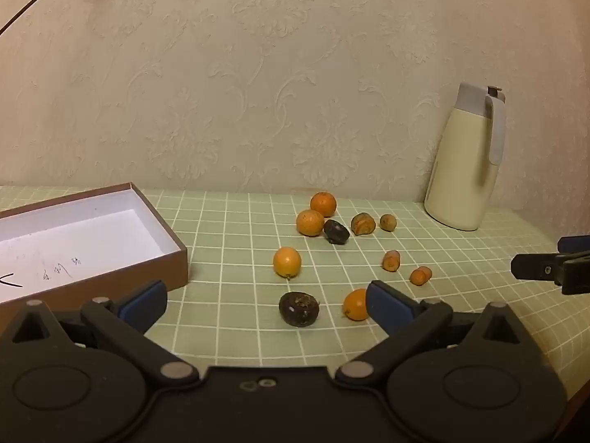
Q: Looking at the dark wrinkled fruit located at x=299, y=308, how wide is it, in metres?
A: 0.039
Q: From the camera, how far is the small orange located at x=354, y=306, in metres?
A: 0.285
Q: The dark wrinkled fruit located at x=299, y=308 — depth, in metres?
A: 0.274
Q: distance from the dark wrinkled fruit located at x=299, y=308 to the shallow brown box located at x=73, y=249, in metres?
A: 0.294
